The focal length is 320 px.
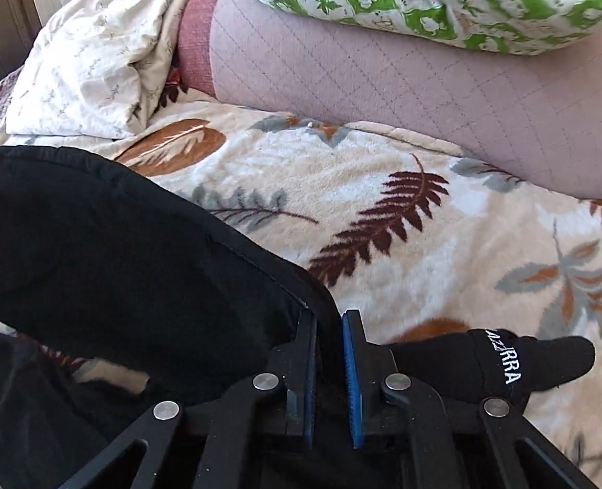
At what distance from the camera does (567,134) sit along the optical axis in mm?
252

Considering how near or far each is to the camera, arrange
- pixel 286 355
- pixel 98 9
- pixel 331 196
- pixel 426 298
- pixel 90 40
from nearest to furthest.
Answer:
pixel 286 355 → pixel 426 298 → pixel 331 196 → pixel 90 40 → pixel 98 9

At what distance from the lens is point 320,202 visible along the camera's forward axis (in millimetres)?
298

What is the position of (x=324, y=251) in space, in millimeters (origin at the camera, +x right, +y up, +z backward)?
(20, -6, -266)

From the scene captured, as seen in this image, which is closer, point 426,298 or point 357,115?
point 426,298

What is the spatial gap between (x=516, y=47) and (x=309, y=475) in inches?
13.88

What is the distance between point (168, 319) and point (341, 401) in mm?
84

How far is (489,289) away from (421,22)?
0.811 ft

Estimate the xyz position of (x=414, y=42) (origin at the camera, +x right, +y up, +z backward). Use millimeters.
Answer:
(114, 210, -269)

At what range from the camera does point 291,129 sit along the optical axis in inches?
14.56

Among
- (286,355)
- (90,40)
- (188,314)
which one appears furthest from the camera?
(90,40)

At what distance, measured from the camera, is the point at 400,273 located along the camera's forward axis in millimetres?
249

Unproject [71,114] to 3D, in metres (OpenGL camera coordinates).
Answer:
(-0.350, 0.189, -0.365)

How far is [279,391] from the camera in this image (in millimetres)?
71

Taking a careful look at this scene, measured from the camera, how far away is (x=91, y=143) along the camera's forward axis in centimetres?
37.6

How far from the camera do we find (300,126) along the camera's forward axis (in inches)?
14.71

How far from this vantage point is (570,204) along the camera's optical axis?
283 mm

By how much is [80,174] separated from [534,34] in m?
0.330

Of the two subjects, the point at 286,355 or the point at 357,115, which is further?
the point at 357,115

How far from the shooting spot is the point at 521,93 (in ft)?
0.829

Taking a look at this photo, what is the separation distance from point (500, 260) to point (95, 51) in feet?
1.871

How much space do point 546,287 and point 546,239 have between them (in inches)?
2.36
